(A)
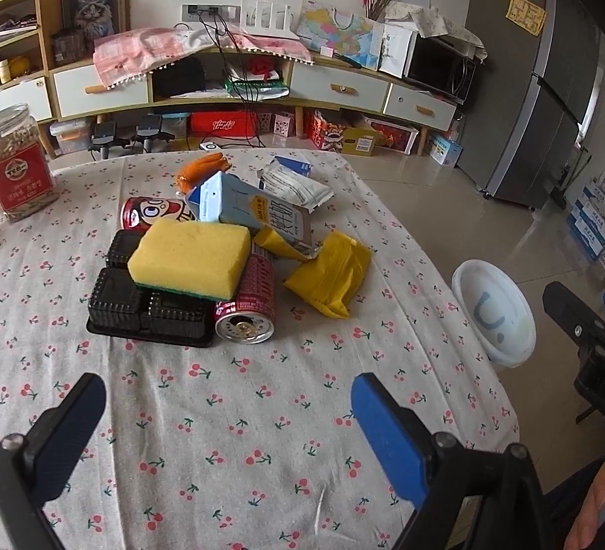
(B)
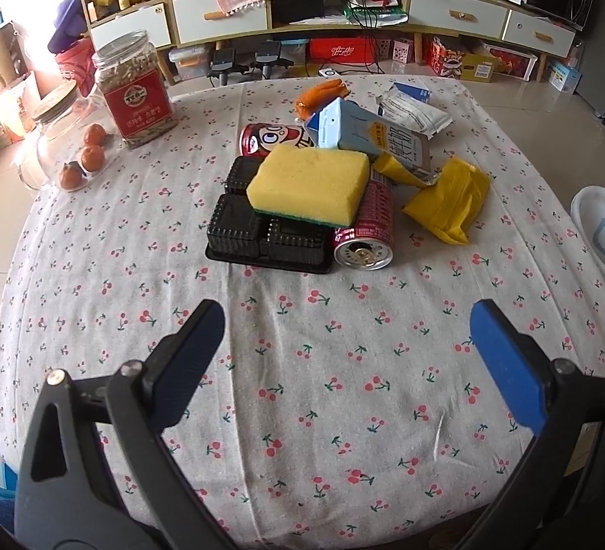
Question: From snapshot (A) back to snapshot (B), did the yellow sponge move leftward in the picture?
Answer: no

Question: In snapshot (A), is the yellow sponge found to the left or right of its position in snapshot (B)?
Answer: left

